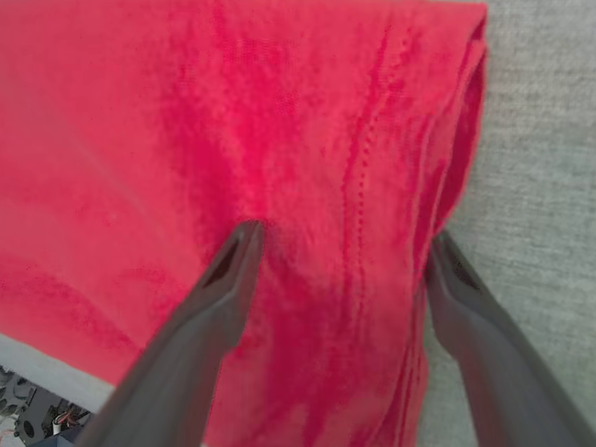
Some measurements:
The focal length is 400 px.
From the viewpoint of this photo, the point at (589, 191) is 0.08 meters away.
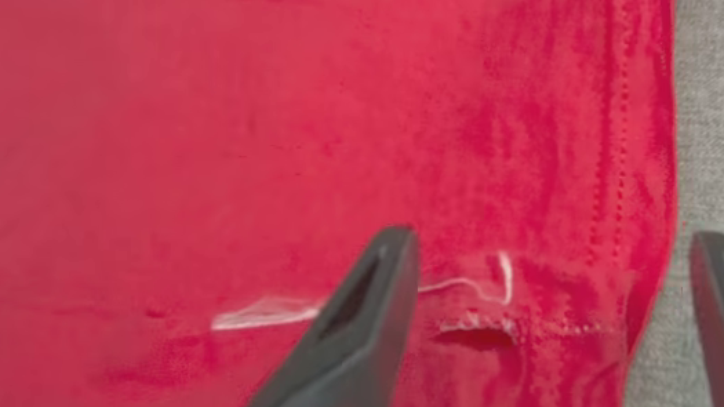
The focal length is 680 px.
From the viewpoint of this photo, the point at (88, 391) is 0.17 meters away.
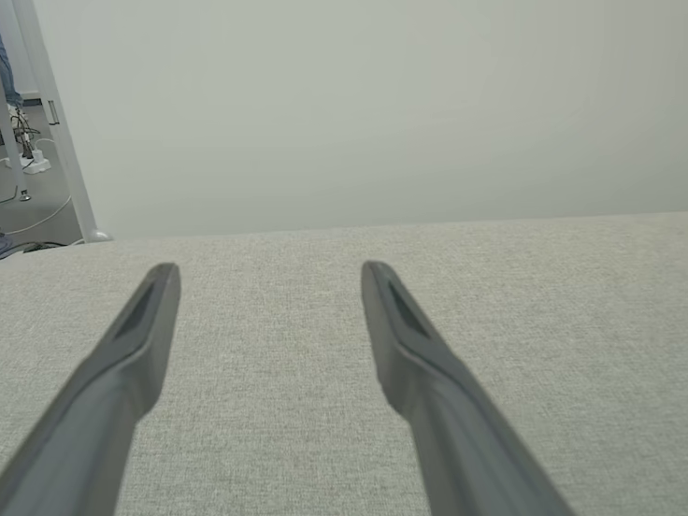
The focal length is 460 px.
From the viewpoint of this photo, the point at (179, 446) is 0.23 meters away.
